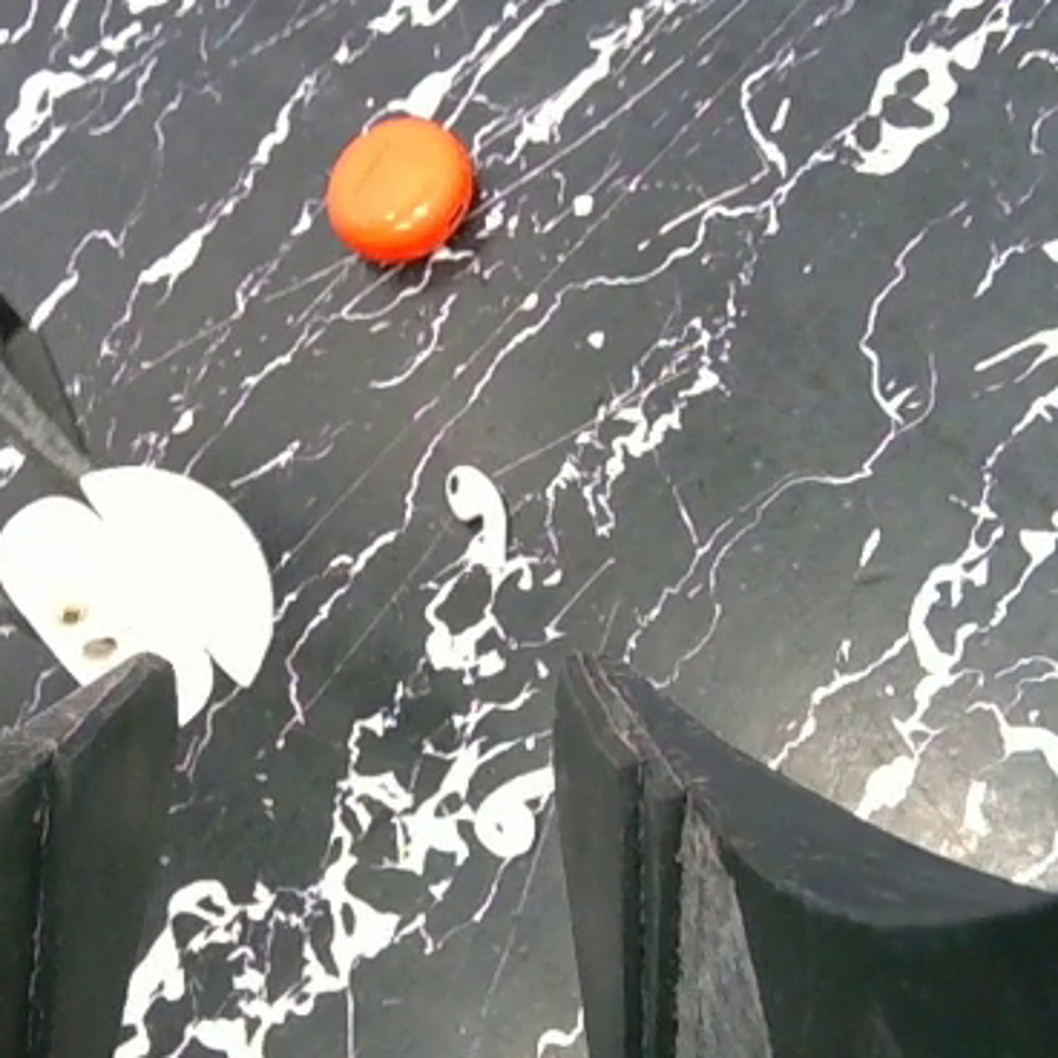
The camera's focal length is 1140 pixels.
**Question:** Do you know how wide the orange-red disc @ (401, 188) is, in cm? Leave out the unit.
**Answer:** 4.8

